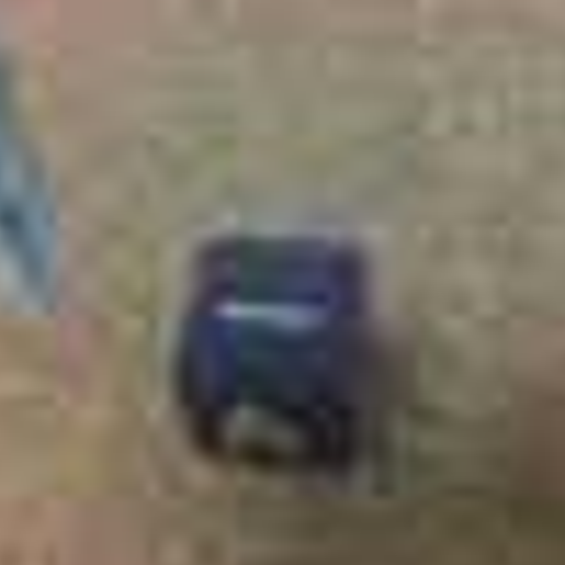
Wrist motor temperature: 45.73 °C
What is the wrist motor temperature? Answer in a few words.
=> 45.73 °C
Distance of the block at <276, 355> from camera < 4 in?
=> no
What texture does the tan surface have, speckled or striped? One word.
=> Speckled
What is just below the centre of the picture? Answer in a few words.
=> a dark purple-blue cube
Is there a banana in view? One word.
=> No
